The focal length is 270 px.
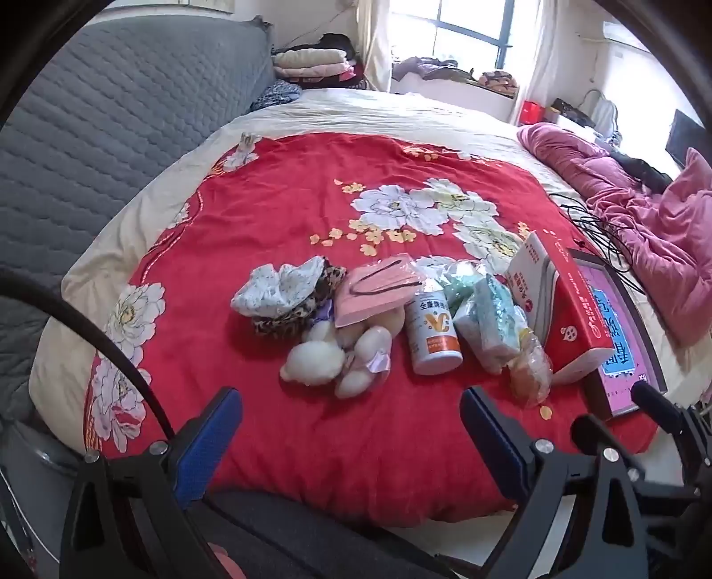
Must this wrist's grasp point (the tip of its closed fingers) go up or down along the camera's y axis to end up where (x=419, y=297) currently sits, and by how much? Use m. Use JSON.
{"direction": "up", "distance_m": 0.049}

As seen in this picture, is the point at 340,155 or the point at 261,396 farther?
the point at 340,155

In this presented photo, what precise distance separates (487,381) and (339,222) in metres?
0.327

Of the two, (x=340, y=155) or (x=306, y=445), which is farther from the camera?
(x=340, y=155)

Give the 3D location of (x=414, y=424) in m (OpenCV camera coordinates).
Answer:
(0.053, 0.099, 0.223)

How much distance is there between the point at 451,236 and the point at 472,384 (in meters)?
0.235

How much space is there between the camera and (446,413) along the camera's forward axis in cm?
22.6

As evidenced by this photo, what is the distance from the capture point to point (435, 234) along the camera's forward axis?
39.3cm

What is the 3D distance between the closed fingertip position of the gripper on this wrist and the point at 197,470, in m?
0.083

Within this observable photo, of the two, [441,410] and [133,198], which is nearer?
[441,410]

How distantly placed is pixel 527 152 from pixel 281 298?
99.1cm

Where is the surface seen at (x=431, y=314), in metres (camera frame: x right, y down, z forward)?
(0.076, 0.003, 0.258)

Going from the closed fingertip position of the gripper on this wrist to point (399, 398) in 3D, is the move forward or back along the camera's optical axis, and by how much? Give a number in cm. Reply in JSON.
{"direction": "forward", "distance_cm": 11.0}

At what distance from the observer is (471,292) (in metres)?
0.277

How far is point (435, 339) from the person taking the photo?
243mm

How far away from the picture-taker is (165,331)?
29.8 centimetres

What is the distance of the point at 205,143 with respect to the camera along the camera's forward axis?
70.1cm

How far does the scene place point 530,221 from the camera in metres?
0.421

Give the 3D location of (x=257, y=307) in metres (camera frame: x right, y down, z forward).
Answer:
(-0.094, -0.004, 0.255)

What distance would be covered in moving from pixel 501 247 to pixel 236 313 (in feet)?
1.260

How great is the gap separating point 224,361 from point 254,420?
0.080m

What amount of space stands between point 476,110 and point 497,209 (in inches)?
111.78

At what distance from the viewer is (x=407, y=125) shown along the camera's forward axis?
2.761 feet

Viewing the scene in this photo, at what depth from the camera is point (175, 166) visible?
0.573 metres

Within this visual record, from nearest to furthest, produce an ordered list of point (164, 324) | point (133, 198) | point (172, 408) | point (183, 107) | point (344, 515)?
1. point (344, 515)
2. point (172, 408)
3. point (164, 324)
4. point (133, 198)
5. point (183, 107)

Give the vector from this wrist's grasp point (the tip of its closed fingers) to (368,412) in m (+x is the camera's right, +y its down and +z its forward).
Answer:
(0.013, 0.055, 0.103)

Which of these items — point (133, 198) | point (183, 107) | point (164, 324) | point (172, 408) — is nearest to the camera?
point (172, 408)
